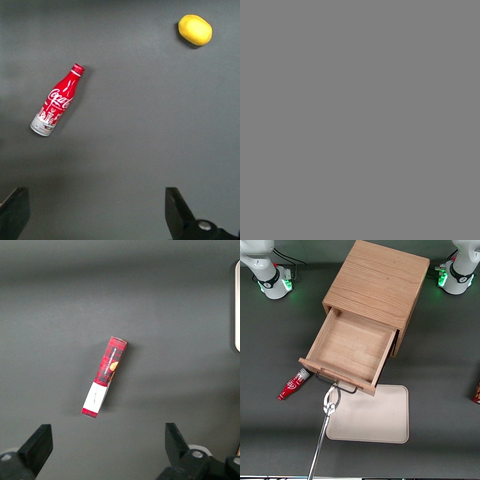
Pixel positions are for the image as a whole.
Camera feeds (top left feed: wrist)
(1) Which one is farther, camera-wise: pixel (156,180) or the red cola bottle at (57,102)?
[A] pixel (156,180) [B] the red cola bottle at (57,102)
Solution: [A]
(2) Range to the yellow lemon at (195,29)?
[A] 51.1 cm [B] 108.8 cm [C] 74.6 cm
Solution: [A]
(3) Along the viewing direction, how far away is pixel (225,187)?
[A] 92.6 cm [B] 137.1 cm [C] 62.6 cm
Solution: [C]
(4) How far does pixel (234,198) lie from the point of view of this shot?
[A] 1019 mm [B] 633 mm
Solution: [B]
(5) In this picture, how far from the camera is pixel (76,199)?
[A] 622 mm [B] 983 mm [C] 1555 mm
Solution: [A]
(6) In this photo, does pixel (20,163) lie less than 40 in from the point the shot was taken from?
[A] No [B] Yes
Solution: [B]
